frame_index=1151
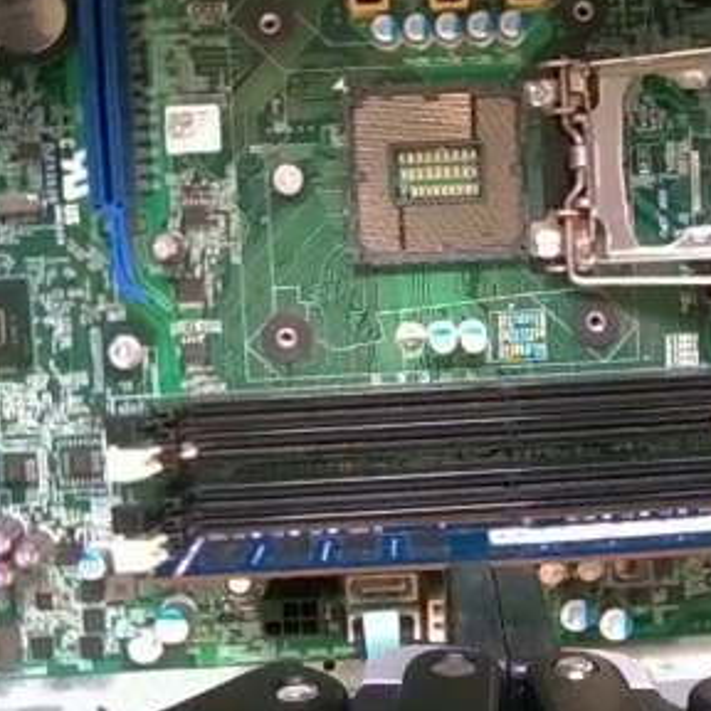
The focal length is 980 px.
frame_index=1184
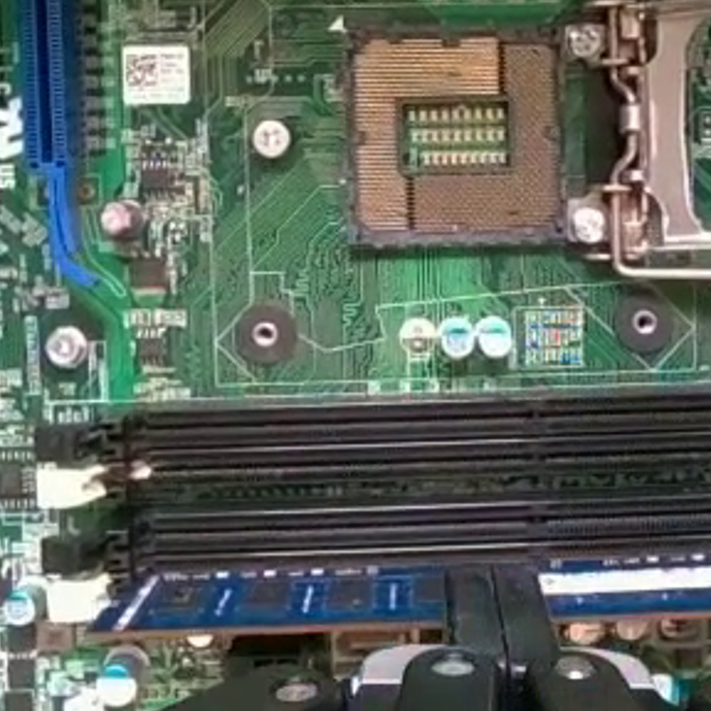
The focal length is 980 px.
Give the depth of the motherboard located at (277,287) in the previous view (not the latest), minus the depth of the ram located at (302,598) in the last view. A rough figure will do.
6 cm
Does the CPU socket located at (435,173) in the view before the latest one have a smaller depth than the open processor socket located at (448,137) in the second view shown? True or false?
False
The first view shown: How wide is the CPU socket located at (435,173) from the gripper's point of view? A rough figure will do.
4 cm
